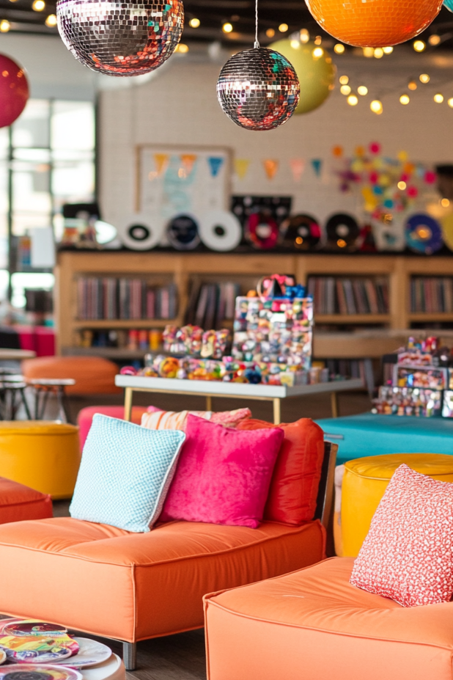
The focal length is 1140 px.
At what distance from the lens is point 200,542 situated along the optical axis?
4175 millimetres

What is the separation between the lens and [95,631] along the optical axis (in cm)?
396

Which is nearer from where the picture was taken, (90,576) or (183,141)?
(90,576)

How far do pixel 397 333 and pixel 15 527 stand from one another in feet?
25.3

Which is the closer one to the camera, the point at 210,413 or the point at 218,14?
the point at 210,413

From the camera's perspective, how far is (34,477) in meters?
6.71

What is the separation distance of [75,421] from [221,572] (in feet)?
21.1

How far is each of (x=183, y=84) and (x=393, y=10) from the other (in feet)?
30.7

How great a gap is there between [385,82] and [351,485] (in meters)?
9.16

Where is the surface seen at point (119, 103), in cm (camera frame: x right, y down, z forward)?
(-120, -264, 1267)

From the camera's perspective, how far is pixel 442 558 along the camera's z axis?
3.48 m

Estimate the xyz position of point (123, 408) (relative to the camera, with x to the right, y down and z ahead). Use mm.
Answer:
(-639, 423, 7089)

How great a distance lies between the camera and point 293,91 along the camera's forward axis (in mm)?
4777

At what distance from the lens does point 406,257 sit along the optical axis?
484 inches

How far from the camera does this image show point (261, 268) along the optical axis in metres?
11.8

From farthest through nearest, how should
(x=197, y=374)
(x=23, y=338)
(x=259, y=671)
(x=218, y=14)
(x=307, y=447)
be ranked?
(x=23, y=338), (x=218, y=14), (x=197, y=374), (x=307, y=447), (x=259, y=671)

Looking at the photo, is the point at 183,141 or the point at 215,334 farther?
the point at 183,141

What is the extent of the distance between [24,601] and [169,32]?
209 cm

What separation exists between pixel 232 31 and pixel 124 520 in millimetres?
7578

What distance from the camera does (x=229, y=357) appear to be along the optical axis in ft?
21.9

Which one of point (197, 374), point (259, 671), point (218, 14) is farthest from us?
point (218, 14)

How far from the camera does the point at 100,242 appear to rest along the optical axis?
12.6 meters

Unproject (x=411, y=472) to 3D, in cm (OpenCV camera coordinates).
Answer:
(62, 45, 381)
